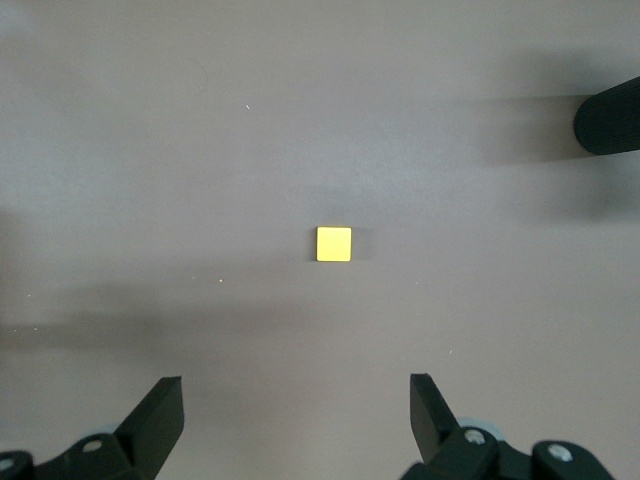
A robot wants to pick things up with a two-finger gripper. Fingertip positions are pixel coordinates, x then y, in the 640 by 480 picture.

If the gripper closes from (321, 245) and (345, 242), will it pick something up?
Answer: No

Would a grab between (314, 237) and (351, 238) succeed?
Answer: Yes

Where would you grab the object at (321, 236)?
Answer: [[311, 243], [354, 243]]

